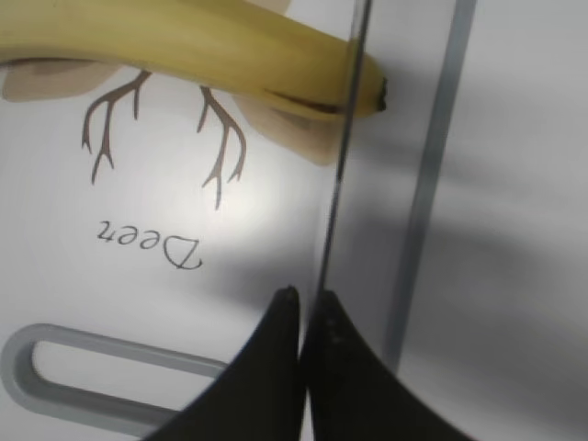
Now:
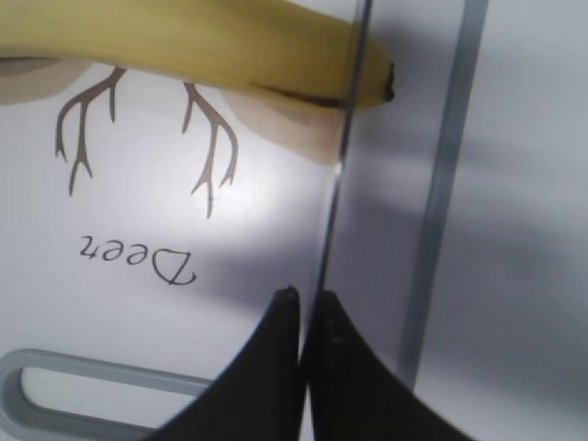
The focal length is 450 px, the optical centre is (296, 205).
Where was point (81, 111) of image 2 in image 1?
[107, 109]
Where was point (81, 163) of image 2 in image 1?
[104, 156]
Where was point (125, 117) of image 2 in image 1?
[146, 115]
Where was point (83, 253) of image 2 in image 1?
[100, 236]
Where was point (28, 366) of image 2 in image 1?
[40, 339]
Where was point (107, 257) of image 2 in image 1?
[122, 241]
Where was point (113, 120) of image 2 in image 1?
[136, 118]
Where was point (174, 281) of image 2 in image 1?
[182, 266]
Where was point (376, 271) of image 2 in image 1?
[365, 265]
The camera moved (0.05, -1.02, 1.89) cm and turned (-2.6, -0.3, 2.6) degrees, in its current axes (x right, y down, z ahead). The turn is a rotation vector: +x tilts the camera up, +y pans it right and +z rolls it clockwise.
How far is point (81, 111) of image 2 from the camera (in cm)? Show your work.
In image 1: (107, 109)
Lens distortion: small
Corrected for the turn = (107, 109) rotated by (2.6, 0.3, -2.6) degrees = (103, 96)
Disparity in x = 103 - 81 = 22 px
Pixels from centre = 103 - 296 = -193 px
Depth = (focal length * move right - pixels from centre * move ahead) / disparity = (450 * 0.05 - (-193) * 1.89) / 22 = (22.5 - (-364.77)) / 22 = 387.27 / 22 = 17.6 cm
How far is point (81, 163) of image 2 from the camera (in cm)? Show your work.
In image 1: (104, 156)
Lens distortion: small
Corrected for the turn = (104, 156) rotated by (2.6, 0.3, -2.6) degrees = (103, 144)
Disparity in x = 103 - 81 = 22 px
Pixels from centre = 103 - 296 = -193 px
Depth = (focal length * move right - pixels from centre * move ahead) / disparity = (450 * 0.05 - (-193) * 1.89) / 22 = (22.5 - (-364.77)) / 22 = 387.27 / 22 = 17.6 cm
